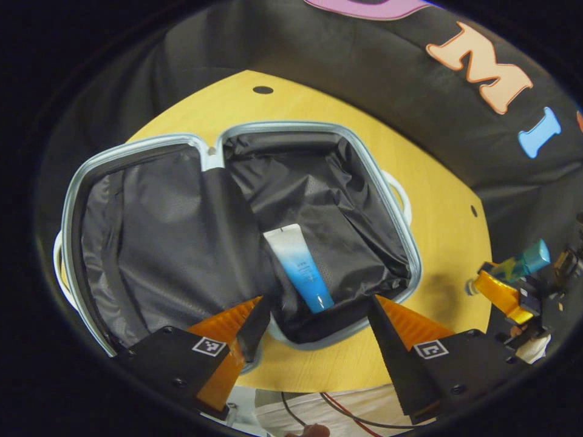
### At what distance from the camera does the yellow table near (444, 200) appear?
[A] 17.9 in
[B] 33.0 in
A

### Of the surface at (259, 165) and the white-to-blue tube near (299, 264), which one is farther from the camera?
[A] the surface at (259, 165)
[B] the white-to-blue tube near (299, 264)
A

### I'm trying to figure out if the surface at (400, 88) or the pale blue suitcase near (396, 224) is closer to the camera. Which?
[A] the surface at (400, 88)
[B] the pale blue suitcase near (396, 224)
B

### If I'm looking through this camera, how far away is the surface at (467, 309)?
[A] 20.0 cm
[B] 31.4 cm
B

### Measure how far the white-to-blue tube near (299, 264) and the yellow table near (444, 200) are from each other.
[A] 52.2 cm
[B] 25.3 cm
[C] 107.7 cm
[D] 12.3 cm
A

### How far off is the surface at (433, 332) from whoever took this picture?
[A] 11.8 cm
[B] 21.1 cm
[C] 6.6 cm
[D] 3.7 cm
C

